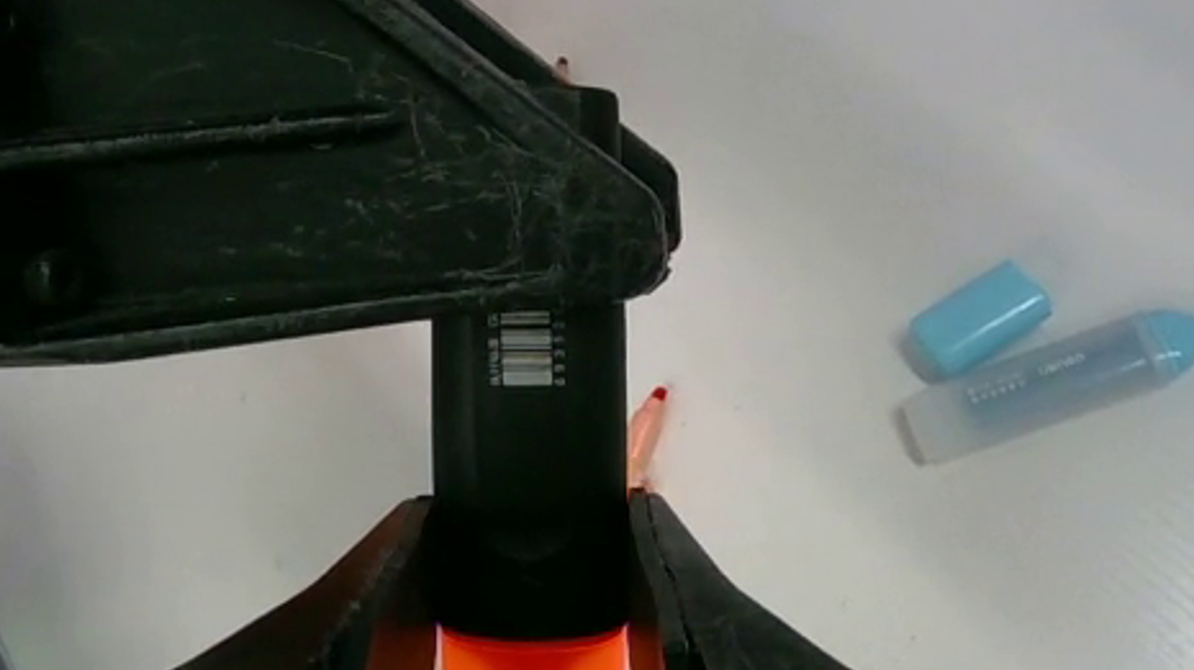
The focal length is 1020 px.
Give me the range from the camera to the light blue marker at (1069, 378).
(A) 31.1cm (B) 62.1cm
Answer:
A
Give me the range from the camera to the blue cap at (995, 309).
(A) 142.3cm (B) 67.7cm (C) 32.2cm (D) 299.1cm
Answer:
C
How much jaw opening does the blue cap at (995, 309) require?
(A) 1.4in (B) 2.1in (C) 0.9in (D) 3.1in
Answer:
C
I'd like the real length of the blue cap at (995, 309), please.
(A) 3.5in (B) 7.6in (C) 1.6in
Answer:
C
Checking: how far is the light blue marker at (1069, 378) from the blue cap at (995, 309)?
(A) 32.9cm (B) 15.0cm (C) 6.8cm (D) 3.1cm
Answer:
D
